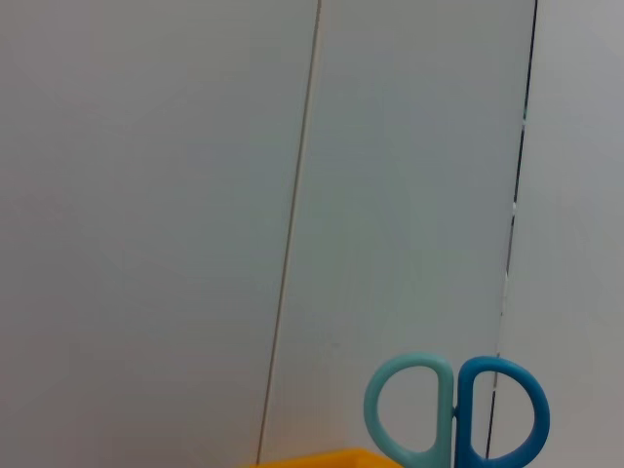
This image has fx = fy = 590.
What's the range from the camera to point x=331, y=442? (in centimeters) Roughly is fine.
52 centimeters
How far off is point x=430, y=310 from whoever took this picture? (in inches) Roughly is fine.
25 inches
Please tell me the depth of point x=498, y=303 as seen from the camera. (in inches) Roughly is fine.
30 inches
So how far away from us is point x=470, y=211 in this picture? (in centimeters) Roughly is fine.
67 centimeters
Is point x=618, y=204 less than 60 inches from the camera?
yes
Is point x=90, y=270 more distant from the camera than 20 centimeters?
yes
